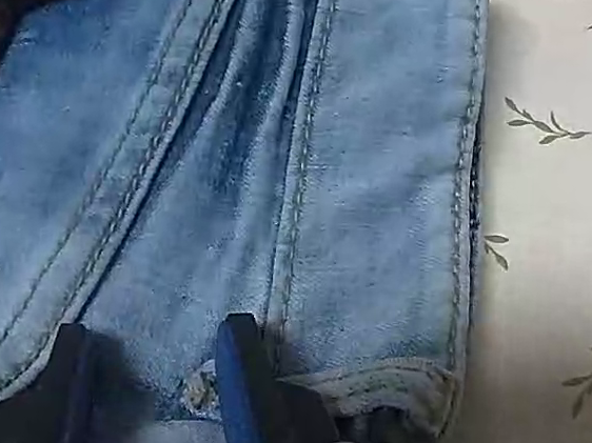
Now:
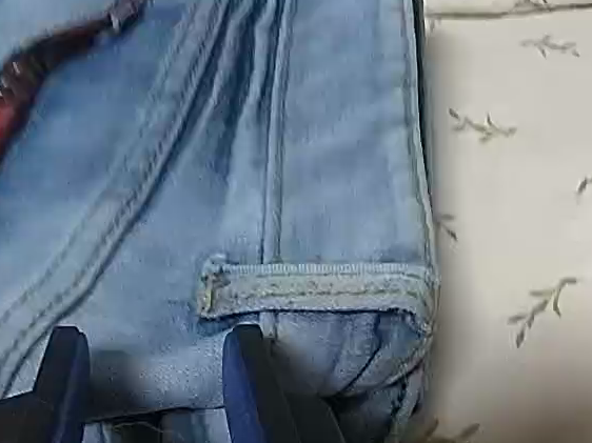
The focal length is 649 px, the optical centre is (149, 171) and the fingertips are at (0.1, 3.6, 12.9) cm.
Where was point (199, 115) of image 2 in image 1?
[206, 106]
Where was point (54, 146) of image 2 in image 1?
[18, 133]
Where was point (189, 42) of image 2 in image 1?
[199, 0]
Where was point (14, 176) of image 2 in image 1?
out of view
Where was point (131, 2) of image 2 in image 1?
out of view
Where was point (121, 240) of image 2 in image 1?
[94, 293]
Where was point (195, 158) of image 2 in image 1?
[196, 171]
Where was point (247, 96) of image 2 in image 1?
[270, 91]
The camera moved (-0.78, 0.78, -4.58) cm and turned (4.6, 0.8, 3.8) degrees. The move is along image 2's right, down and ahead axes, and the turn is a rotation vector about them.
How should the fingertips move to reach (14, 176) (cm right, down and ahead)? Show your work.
Match in image 1: out of view, so can't triangulate
Depth by eye ≈ 17.6 cm
Right of the camera = (x − centre x) × depth ÷ focal length = (14 − 149) × 17.6 ÷ 649 = -3.7 cm
Down from the camera = (y − centre y) × depth ÷ focal length = (176 − 171) × 17.6 ÷ 649 = 0.1 cm
From the fingertips = (right, down, depth) − fingertips = (-3.7, 0.1, 17.6) − (0.1, 3.6, 12.9) = (-3.8, -3.5, 4.7) cm
Would the fingertips close on that exact spot? no
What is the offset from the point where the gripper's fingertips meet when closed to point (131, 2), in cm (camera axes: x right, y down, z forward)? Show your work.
Match in image 1: out of view, so can't triangulate
Depth by eye ≈ 21.2 cm
Right of the camera ≈ -0.6 cm
Down from the camera ≈ -5.7 cm
From the fingertips = (right, down, depth) − fingertips = (-0.6, -5.7, 21.2) − (0.1, 3.6, 12.9) = (-0.7, -9.3, 8.3) cm
Would the fingertips close on that exact spot? no
